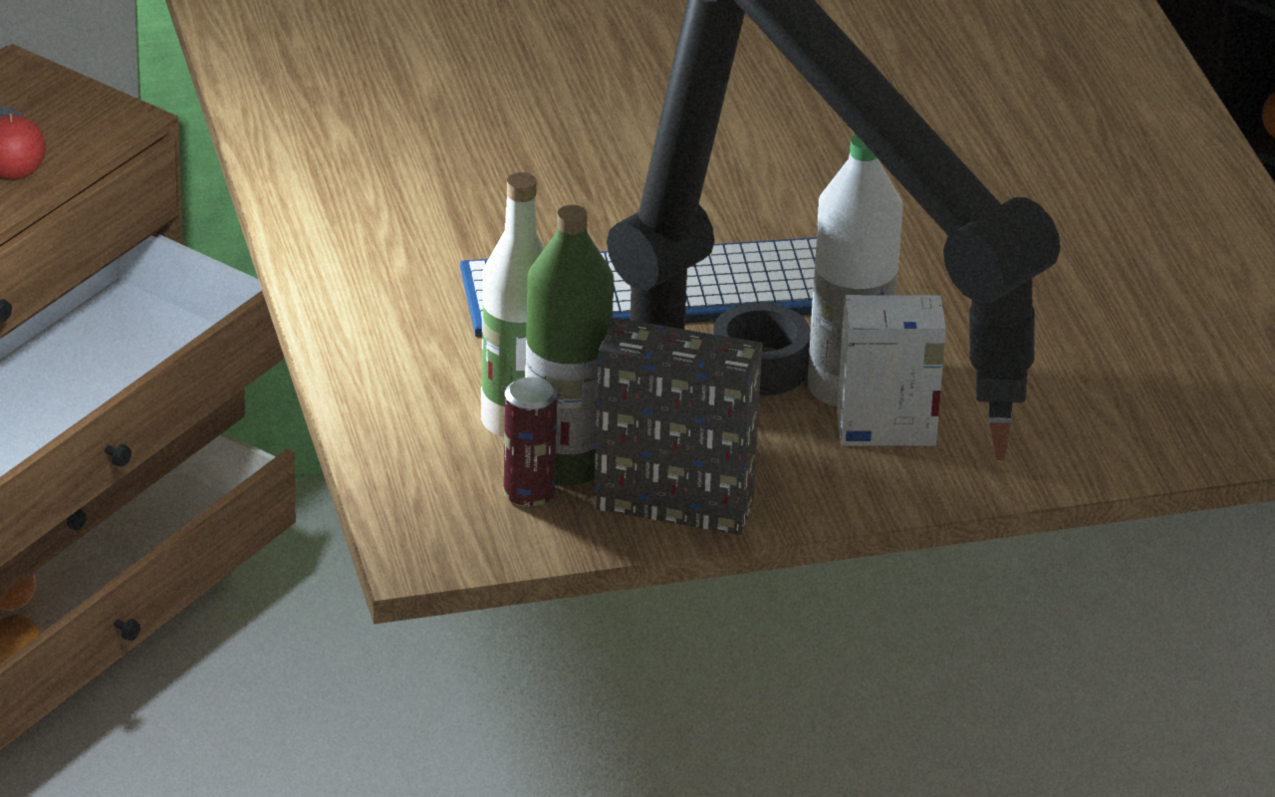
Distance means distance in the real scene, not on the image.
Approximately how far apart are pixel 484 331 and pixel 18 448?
40.06 inches

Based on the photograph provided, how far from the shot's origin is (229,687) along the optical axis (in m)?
6.060

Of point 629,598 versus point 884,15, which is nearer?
point 884,15

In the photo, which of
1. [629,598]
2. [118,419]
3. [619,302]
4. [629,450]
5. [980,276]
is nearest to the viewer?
[980,276]

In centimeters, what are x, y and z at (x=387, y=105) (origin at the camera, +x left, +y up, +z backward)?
(28.9, 34.0, -551.1)

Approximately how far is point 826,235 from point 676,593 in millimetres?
1368

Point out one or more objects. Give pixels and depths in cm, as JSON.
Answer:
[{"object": "bottle", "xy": [851, 257], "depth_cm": 494.6}]

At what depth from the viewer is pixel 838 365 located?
502.9cm

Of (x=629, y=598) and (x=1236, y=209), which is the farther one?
(x=629, y=598)

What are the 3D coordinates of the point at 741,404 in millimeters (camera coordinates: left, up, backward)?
(-105, -7, -4780)

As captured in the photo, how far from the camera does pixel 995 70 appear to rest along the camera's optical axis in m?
5.611

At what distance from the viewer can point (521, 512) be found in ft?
16.065

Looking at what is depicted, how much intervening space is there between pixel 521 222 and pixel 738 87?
76.3 centimetres

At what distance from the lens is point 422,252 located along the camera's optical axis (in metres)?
5.271

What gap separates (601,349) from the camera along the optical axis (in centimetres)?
478.5

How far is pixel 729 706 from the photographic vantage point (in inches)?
238.54

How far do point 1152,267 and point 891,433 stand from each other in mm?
462

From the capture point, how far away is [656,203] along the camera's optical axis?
4.881m
